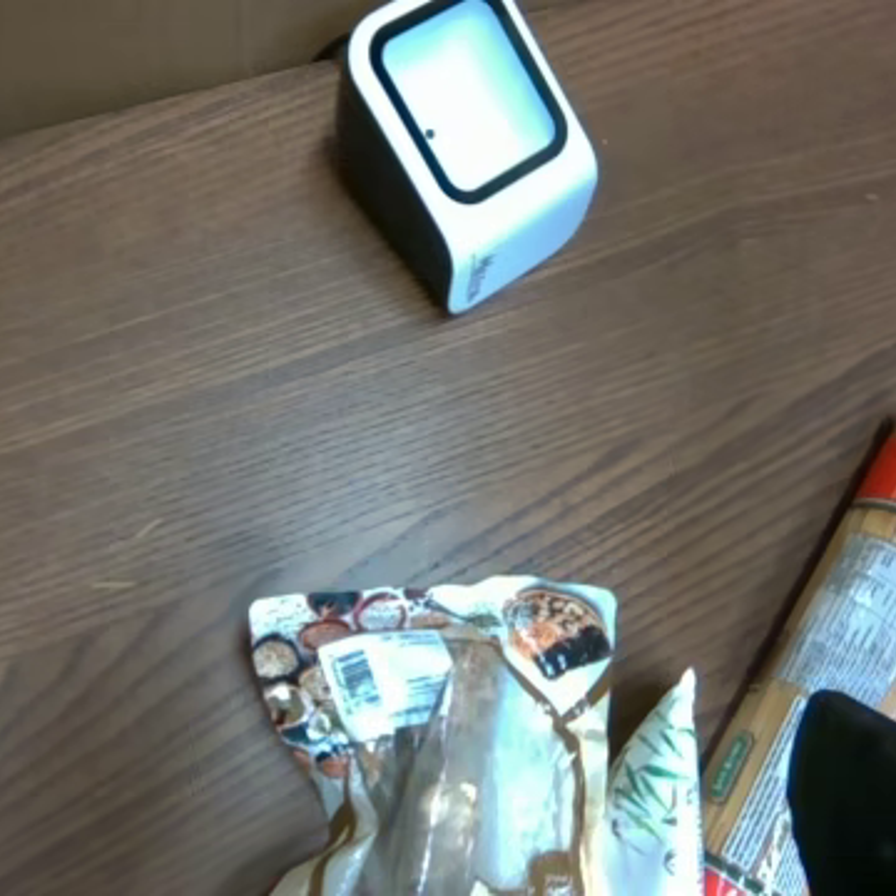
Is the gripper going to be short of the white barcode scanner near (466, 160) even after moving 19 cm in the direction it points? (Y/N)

Y

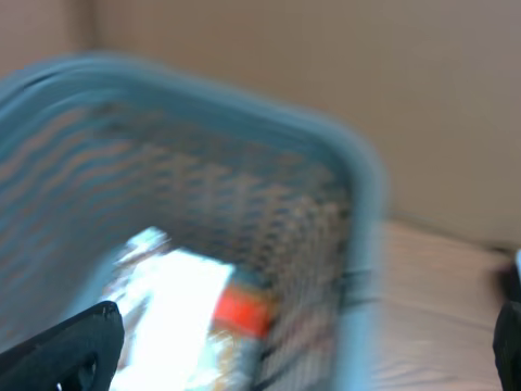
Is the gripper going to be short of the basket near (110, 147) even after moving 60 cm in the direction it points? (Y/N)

N

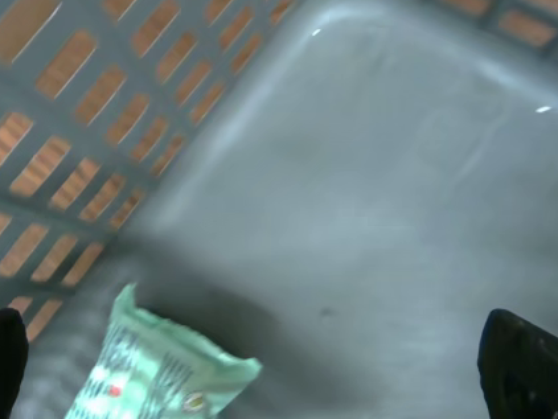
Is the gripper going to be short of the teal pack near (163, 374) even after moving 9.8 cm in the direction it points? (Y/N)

N

